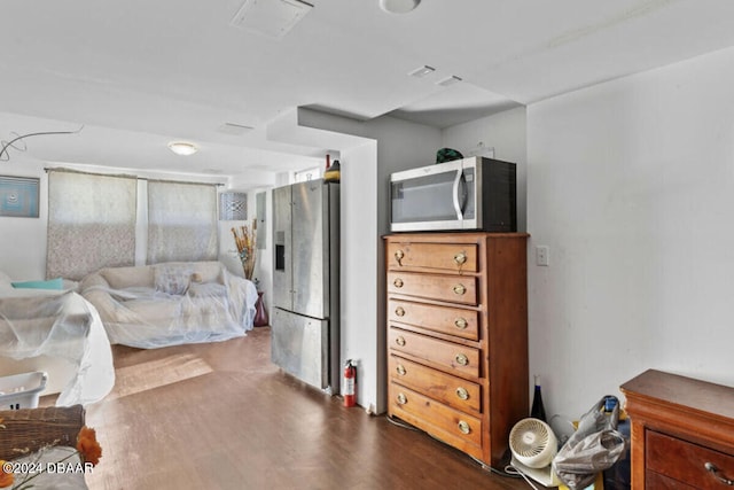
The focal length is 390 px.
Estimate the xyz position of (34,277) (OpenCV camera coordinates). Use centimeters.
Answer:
(-433, 42, 512)

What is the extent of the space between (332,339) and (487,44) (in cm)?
246

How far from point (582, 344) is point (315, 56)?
2.05 metres

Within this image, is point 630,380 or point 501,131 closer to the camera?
point 630,380

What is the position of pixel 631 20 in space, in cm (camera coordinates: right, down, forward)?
(101, -86, 150)

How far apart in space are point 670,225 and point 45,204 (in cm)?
664

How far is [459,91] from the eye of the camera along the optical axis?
247cm

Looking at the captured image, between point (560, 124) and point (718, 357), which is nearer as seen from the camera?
point (718, 357)

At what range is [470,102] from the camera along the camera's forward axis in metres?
2.68

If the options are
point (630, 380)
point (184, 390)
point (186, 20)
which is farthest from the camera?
point (184, 390)

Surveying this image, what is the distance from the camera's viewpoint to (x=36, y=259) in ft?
16.9

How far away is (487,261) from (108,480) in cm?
238

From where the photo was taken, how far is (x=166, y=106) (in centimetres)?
251

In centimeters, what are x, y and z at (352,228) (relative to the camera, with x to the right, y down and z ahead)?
(-12, -13, 318)

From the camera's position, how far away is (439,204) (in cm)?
246

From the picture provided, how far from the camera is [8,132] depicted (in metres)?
3.69

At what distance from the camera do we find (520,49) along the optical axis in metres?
1.74

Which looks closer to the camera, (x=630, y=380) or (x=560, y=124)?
(x=630, y=380)

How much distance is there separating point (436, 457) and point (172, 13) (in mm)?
2552

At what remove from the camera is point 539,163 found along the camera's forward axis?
7.77 feet

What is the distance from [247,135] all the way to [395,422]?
249cm

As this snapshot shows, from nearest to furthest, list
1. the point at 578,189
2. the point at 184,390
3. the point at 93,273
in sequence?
the point at 578,189 < the point at 184,390 < the point at 93,273

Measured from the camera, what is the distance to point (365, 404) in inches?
119
